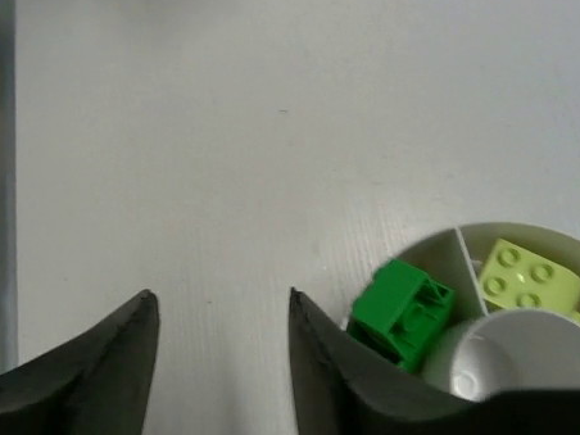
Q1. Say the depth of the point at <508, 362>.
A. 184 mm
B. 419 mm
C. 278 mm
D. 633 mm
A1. C

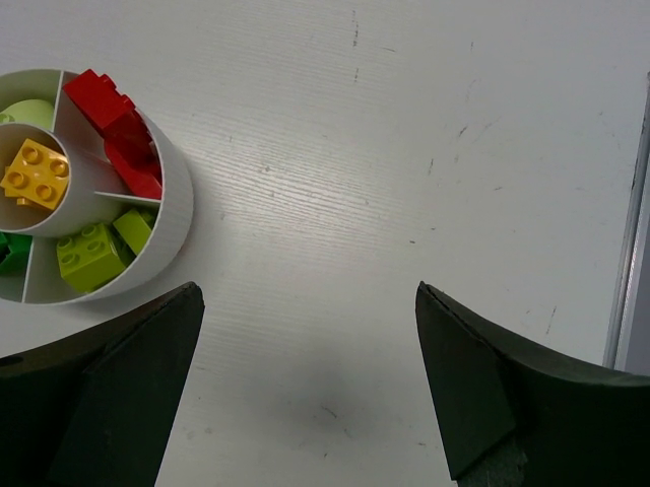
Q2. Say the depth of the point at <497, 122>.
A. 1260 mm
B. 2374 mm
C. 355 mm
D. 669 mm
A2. C

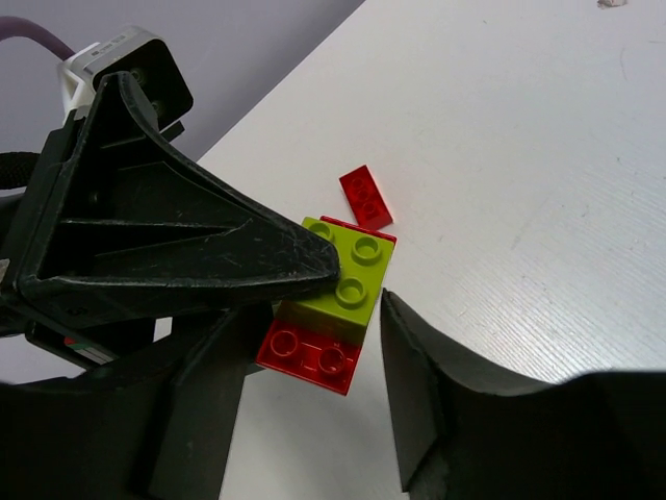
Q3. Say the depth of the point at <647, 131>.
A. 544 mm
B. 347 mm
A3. B

